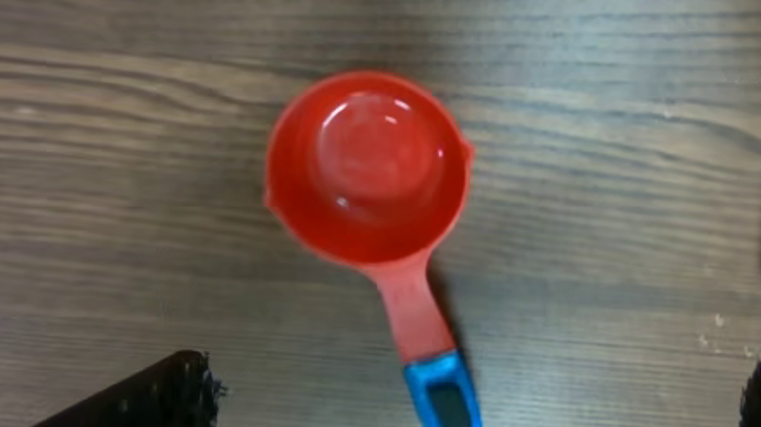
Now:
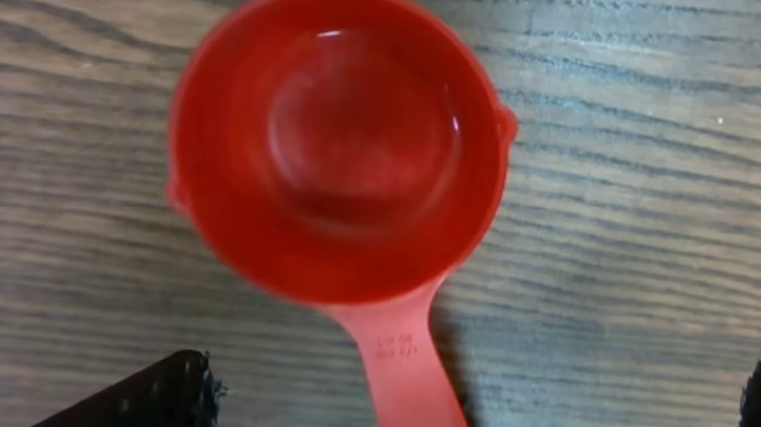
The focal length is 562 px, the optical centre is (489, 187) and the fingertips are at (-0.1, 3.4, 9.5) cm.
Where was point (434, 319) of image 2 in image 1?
[430, 276]
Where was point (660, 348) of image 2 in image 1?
[588, 296]
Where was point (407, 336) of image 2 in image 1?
[412, 285]
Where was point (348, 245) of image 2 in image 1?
[372, 229]
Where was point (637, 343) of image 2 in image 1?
[572, 293]
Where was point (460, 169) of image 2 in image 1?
[442, 180]
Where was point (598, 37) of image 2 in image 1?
[533, 85]
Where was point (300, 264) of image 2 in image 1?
[343, 241]
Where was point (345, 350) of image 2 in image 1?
[371, 301]
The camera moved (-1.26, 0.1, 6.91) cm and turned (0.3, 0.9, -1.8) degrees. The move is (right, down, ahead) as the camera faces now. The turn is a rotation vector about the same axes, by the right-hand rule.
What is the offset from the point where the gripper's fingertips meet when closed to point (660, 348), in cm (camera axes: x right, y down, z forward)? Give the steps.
Match in image 1: (588, 296)
Lens distortion: small
Without the rotation = (588, 296) rotated by (-0.3, -0.9, 1.8) degrees = (576, 302)
Parallax in x = 576 - 660 = -84 px
Pixels from centre = 576 - 489 = 87 px
Depth = (focal length * move right - pixels from centre * move ahead) / parallax = (562 * (-1.26) - 87 * 6.91) / (-84) = (-708.12 - 601.17) / (-84) = -1309.29 / (-84) = 15.6 cm
Right of the camera = (x - centre x) * depth / focal length = (660 - 489) * 15.6 / 562 = 4.7 cm
Down from the camera = (y - centre y) * depth / focal length = (348 - 187) * 15.6 / 562 = 4.5 cm
From the fingertips = (right, down, depth) - fingertips = (4.7, 4.5, 15.6) - (-0.1, 3.4, 9.5) = (4.8, 1.1, 6.1) cm
Would the fingertips close on that exact spot? no
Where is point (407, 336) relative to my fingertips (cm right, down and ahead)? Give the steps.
Match in image 1: (412, 285)
Lens distortion: small
Without the rotation = (412, 285) rotated by (-0.3, -0.9, 1.8) degrees = (400, 286)
Parallax in y = 286 - 336 = -50 px
Pixels from centre = 286 - 187 = 99 px
Depth = (focal length * move down - pixels from centre * move ahead) / parallax = (562 * 0.1 - 99 * 6.91) / (-50) = (56.2 - 684.09) / (-50) = -627.89 / (-50) = 12.6 cm
Right of the camera = (x - centre x) * depth / focal length = (407 - 489) * 12.6 / 562 = -1.8 cm
Down from the camera = (y - centre y) * depth / focal length = (336 - 187) * 12.6 / 562 = 3.3 cm
From the fingertips = (right, down, depth) - fingertips = (-1.8, 3.3, 12.6) - (-0.1, 3.4, 9.5) = (-1.7, -0.1, 3.1) cm
Would the fingertips close on that exact spot? no
